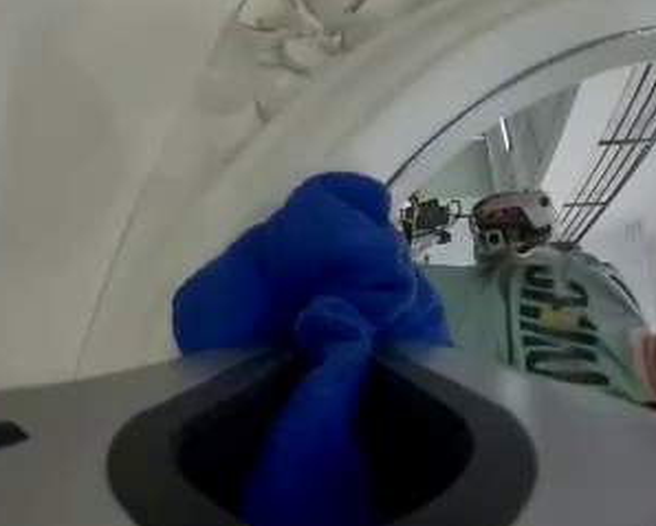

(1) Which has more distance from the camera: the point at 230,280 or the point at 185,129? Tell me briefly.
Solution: Probably the point at 185,129.
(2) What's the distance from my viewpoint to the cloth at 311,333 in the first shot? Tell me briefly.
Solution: 10.3 cm or so.
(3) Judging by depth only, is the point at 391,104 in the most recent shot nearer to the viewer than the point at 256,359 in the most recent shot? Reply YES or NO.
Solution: NO
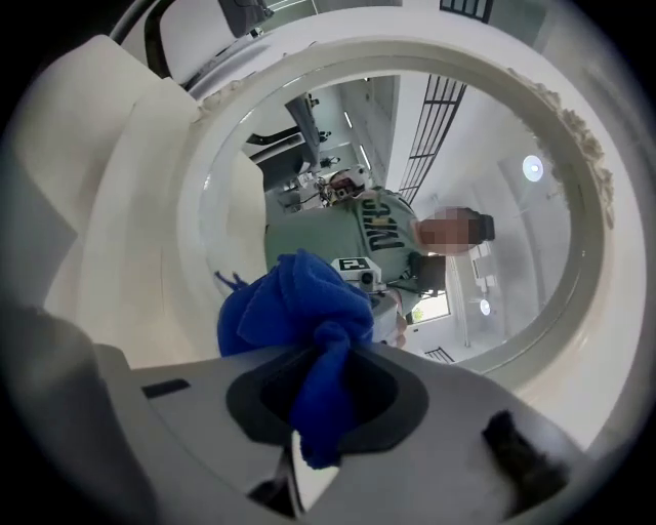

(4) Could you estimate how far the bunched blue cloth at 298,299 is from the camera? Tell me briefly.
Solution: Roughly 9.7 cm from the viewpoint.
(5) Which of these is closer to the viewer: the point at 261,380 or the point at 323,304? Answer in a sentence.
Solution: The closer one is the point at 261,380.
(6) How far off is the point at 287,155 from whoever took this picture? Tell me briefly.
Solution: Close to 75.5 cm.
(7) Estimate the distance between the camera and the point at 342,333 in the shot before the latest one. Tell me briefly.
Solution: Approximately 10.2 cm.
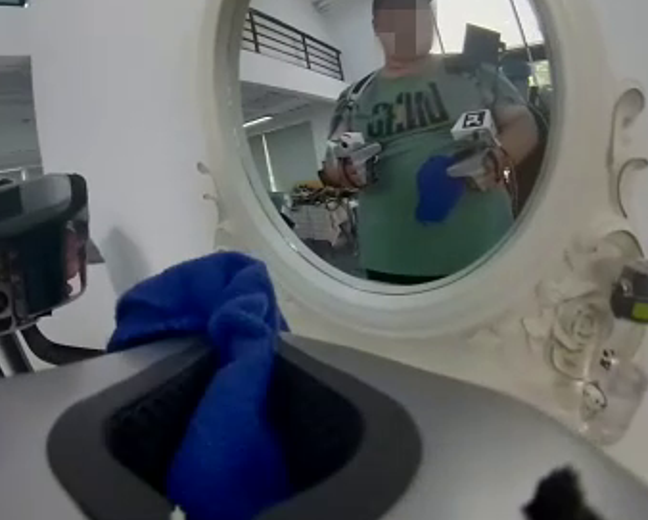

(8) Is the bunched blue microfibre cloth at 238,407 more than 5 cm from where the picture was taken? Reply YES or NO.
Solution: YES
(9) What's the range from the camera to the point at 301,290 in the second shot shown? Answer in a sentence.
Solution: The camera is 9.8 cm from the point at 301,290 in the second shot shown.
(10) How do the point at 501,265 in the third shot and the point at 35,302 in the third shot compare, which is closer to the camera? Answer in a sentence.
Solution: The point at 35,302 in the third shot is nearer the lens.
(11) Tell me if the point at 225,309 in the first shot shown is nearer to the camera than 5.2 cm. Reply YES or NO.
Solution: NO
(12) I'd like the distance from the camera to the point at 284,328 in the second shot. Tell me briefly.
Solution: About 9.8 cm from the camera.
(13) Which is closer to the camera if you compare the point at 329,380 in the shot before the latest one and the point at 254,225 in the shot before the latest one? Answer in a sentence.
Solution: It looks like the point at 329,380 in the shot before the latest one is nearer.
